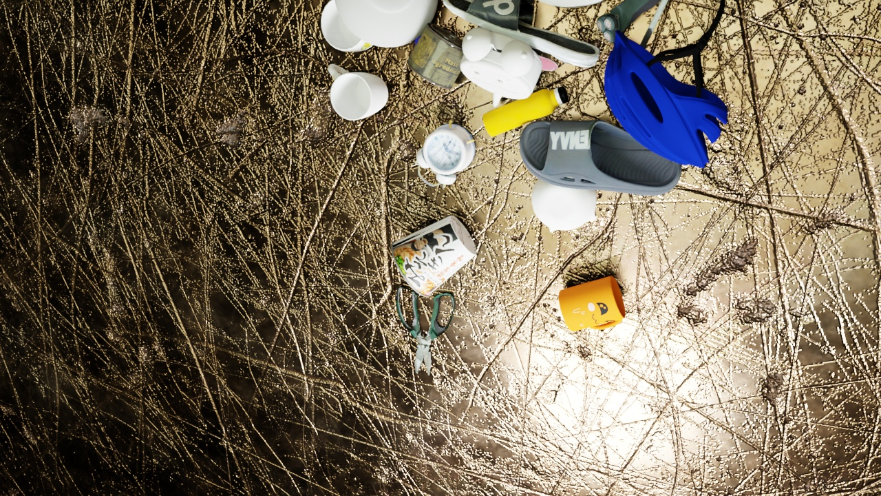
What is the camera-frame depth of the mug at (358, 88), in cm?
114.4
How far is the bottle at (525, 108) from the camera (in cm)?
107.7
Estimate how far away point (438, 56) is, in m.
1.036
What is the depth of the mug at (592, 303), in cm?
113.4
